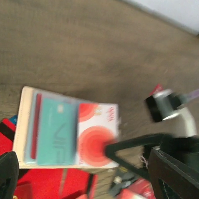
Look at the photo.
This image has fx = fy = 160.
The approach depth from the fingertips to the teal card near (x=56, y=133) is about 0.108 metres.
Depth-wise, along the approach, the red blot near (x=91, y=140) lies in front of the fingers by 0.106 metres.
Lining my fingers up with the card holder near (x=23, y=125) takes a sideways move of 0.076 metres left.
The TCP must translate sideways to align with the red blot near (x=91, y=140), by 0.011 metres right.
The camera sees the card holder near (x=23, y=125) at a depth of 0.211 metres.
